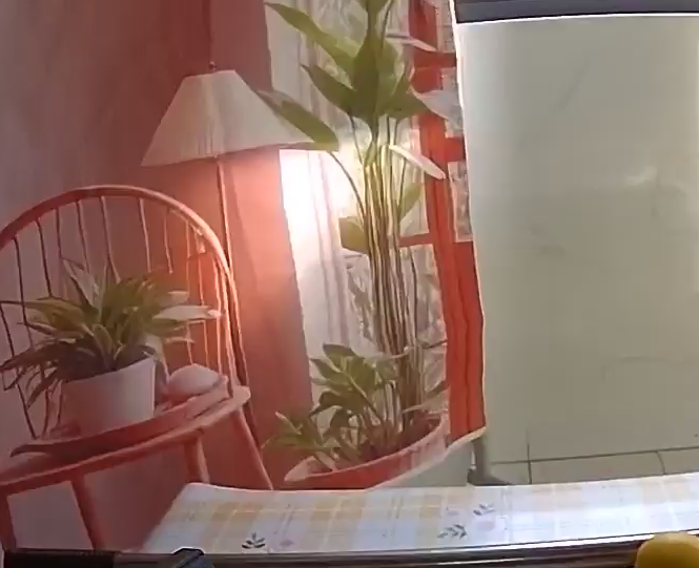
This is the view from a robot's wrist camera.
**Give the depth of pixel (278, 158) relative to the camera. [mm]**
1158 mm

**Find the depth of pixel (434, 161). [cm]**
133.4 cm

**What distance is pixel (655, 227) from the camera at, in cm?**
153.3 cm

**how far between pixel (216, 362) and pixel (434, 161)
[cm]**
50.8 cm

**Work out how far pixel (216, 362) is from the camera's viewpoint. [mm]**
1138 mm

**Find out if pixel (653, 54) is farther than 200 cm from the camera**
No

